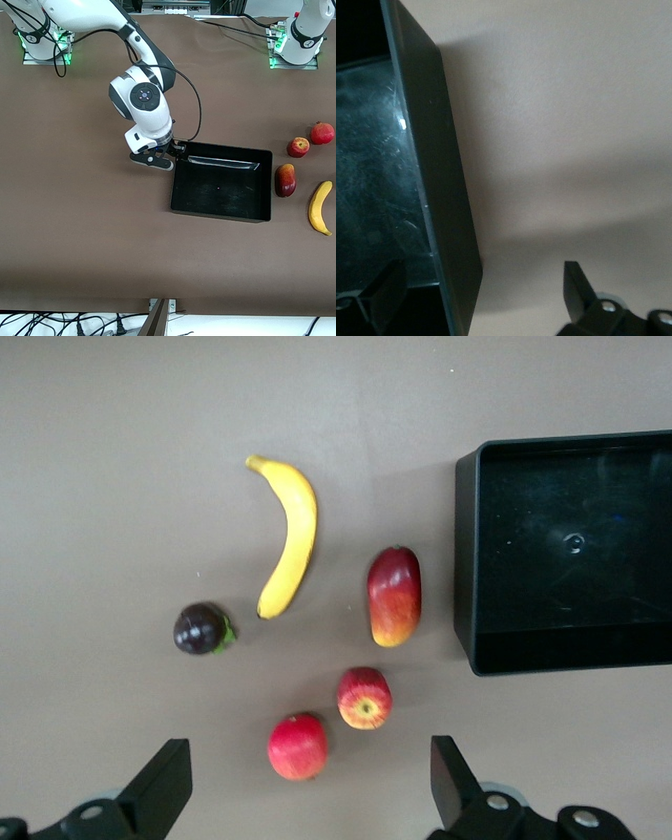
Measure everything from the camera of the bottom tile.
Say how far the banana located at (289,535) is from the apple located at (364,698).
20.9 cm
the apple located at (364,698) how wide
6.6 cm
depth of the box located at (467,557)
43.4 cm
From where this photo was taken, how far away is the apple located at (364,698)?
48.3 cm
